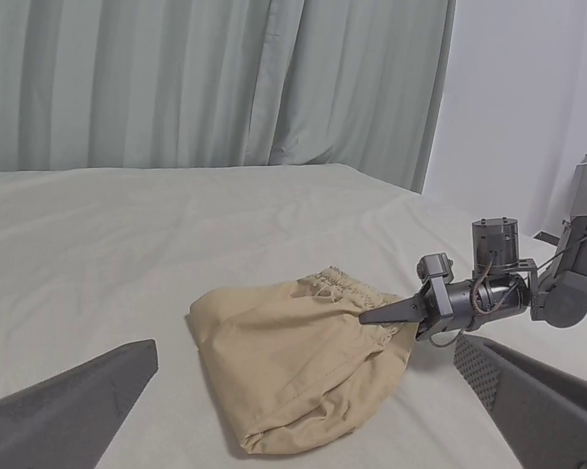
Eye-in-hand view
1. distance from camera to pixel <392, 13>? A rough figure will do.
roughly 144 cm
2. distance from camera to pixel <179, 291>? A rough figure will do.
roughly 48 cm
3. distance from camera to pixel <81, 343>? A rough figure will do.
roughly 34 cm
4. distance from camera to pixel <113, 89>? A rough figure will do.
roughly 91 cm
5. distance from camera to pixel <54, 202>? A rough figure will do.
roughly 67 cm
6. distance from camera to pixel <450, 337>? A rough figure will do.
roughly 45 cm
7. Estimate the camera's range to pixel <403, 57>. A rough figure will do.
roughly 160 cm
